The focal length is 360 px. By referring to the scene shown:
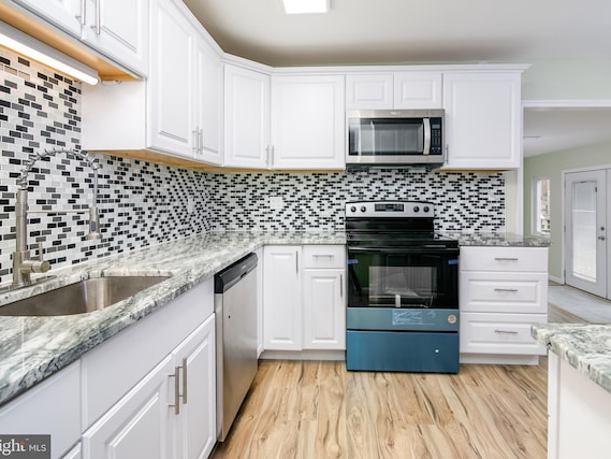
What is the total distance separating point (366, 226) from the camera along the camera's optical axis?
2.93 meters

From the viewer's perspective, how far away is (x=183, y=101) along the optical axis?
6.35 ft

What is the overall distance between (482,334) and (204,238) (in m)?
2.13

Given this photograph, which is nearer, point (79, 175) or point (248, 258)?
point (79, 175)

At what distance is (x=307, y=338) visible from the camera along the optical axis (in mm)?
2582

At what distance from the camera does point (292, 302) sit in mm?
2574

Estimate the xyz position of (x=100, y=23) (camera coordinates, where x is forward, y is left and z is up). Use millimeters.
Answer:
(1272, 706, 712)

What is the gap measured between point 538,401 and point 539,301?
70 centimetres

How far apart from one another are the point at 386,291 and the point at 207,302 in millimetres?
1336

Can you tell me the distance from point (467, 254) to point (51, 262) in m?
2.35

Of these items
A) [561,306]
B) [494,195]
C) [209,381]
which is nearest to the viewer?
[209,381]

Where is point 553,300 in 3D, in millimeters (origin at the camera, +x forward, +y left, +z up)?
(4585, -3251, -928)

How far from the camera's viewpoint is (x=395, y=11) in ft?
7.39

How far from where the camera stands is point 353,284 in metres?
2.46

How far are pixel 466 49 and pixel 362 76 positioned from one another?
2.83ft

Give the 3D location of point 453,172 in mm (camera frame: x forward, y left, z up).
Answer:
(2976, -1247, 479)

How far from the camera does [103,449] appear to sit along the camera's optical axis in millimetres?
832

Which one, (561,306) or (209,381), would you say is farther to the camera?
(561,306)

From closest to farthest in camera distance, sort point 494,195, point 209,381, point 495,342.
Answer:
point 209,381 < point 495,342 < point 494,195

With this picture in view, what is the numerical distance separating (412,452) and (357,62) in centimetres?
281

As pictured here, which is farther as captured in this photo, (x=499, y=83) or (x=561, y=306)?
(x=561, y=306)

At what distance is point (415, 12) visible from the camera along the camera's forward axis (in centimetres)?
226

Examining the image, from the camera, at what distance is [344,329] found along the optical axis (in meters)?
2.54
